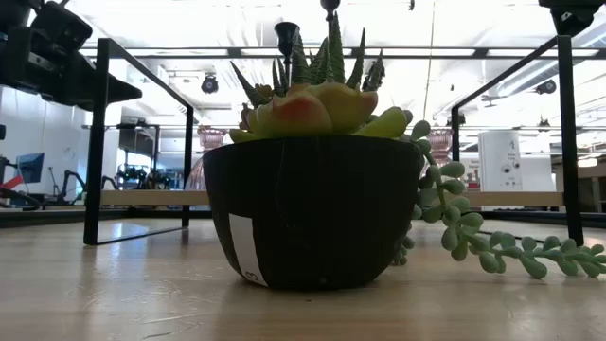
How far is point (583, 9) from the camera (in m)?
0.41
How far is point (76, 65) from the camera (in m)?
0.37
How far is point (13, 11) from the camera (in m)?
0.38
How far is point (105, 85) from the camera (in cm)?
39.0
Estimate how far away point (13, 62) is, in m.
0.30
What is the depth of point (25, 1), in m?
0.39
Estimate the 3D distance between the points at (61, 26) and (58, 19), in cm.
0.8
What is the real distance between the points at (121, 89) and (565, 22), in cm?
66.1
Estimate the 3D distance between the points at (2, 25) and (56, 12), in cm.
7.6
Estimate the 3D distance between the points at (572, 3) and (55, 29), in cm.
65.4
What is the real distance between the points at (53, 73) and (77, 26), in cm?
8.0
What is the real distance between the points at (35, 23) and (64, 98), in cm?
9.7
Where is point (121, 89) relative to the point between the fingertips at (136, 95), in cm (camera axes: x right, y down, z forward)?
-1.3, -0.4, -1.2
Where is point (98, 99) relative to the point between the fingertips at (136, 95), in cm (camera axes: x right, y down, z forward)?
-3.8, 1.1, -2.1
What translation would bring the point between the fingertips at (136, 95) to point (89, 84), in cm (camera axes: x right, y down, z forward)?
-4.8, -0.8, -2.2
